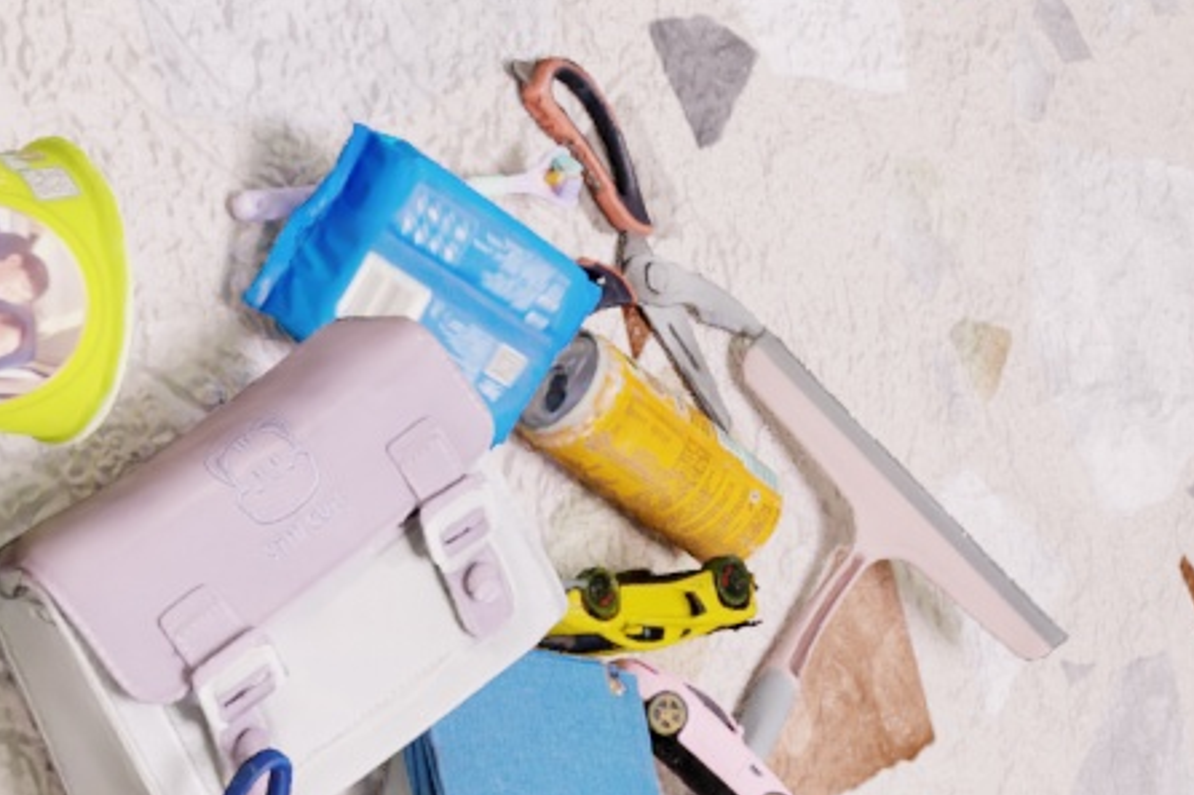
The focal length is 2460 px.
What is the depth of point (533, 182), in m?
1.060
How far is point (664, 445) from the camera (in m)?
1.123
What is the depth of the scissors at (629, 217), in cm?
118.2
